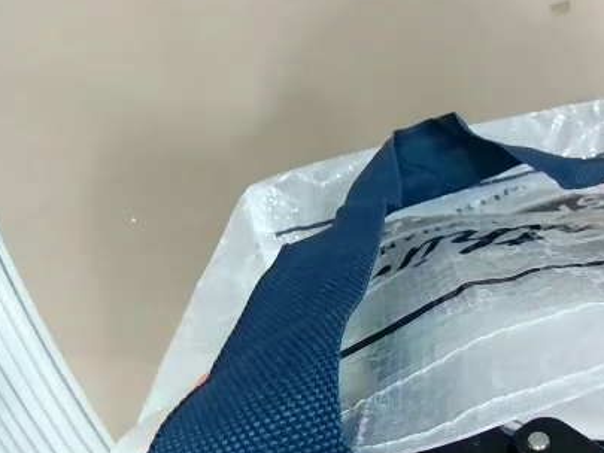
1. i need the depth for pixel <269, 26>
around 11.7 inches
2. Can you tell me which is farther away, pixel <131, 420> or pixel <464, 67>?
pixel <131, 420>
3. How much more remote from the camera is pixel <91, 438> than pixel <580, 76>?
around 11.7 inches
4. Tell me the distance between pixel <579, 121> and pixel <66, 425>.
around 24.7 inches
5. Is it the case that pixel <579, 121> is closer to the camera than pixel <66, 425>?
yes
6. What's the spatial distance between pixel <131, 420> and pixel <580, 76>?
around 16.2 inches
